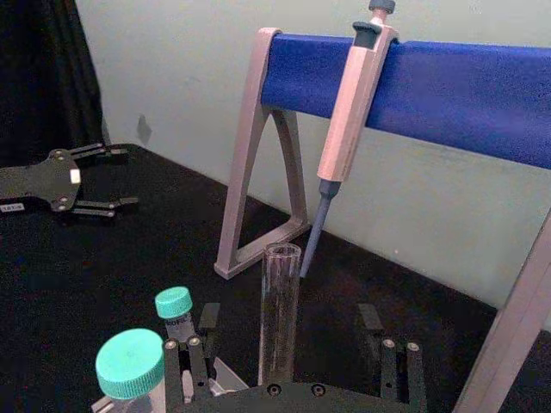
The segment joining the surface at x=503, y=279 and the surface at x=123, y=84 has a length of 81.0 centimeters.
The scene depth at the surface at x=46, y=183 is 32.9 centimeters.
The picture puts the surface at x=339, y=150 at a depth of 26.4 centimeters.
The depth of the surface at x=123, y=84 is 77.7 centimeters.
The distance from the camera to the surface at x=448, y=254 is 40.4 centimeters.
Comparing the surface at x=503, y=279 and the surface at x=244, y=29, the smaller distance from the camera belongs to the surface at x=503, y=279.
